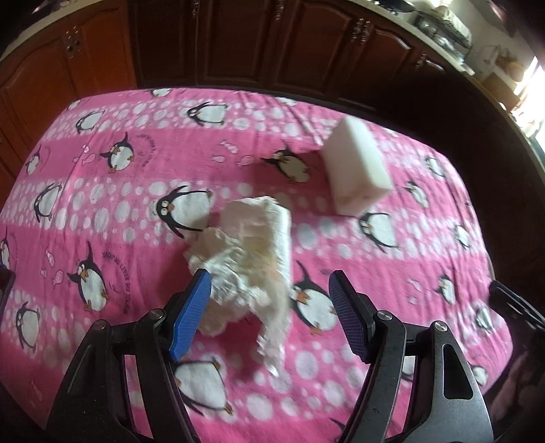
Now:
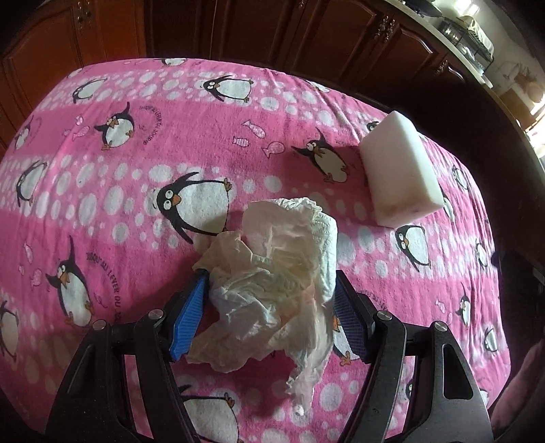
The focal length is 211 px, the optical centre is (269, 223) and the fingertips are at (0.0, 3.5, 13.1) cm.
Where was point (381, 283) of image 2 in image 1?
[345, 263]
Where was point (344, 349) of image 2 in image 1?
[313, 320]
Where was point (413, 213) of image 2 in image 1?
[365, 199]
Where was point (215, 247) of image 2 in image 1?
[200, 240]
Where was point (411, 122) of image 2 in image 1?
[367, 123]
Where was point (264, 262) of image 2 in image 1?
[237, 243]
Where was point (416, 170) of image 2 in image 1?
[362, 163]
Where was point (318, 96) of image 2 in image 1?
[285, 110]
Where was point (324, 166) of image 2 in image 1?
[288, 170]
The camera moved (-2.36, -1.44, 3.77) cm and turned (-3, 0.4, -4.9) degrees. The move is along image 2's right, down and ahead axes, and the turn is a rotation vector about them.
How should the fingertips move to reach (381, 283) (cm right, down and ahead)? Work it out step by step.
Match in image 1: (345, 263)
Lens distortion: too large to triangulate
Depth by eye ≈ 14.2 cm
Right of the camera ≈ 8.7 cm
Down from the camera ≈ 4.6 cm
From the fingertips = (right, down, depth) - fingertips = (8.7, 4.6, 14.2) - (0.0, 3.5, 13.1) = (8.7, 1.1, 1.1) cm
Would closing now pinch that exact spot? no
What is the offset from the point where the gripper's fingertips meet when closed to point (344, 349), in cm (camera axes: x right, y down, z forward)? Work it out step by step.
Match in image 1: (313, 320)
Lens distortion: too large to triangulate
Depth by eye ≈ 11.7 cm
Right of the camera ≈ 5.1 cm
Down from the camera ≈ 8.5 cm
From the fingertips = (right, down, depth) - fingertips = (5.1, 8.5, 11.7) - (0.0, 3.5, 13.1) = (5.1, 5.0, -1.4) cm
Would closing now pinch that exact spot? no
